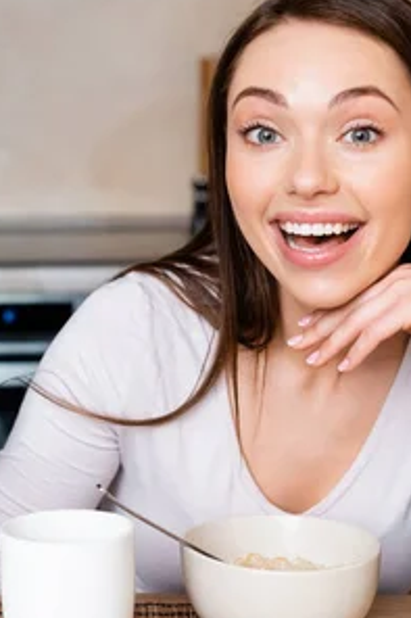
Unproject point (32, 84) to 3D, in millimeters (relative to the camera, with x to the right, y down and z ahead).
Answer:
(-320, -414, 2723)

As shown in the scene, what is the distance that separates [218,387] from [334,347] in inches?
8.7

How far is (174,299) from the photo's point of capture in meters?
1.48

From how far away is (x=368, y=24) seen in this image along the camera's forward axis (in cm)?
131

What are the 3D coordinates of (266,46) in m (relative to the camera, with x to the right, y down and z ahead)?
(0.05, -0.23, 1.31)

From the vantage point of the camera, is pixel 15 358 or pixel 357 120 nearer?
pixel 357 120

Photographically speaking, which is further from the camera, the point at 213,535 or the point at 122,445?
the point at 122,445

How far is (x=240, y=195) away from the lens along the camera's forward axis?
1.31m

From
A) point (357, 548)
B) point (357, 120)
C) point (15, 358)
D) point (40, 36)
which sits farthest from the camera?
point (40, 36)

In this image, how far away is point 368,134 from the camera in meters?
1.29

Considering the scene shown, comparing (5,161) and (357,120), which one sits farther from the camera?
(5,161)

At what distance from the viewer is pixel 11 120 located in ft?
8.96

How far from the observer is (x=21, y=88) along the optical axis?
2.72m

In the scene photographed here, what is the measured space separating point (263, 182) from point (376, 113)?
113 millimetres

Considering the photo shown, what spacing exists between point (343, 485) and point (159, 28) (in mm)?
1542

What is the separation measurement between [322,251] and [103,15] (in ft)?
5.06

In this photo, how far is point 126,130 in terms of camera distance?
275cm

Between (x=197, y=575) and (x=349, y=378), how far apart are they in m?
0.47

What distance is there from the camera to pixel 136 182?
2780 mm

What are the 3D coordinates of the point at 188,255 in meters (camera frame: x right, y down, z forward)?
(-0.02, -0.05, 1.54)

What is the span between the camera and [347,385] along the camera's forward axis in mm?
1448

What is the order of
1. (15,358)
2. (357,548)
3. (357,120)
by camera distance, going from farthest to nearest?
(15,358)
(357,120)
(357,548)

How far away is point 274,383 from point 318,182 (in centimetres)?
27
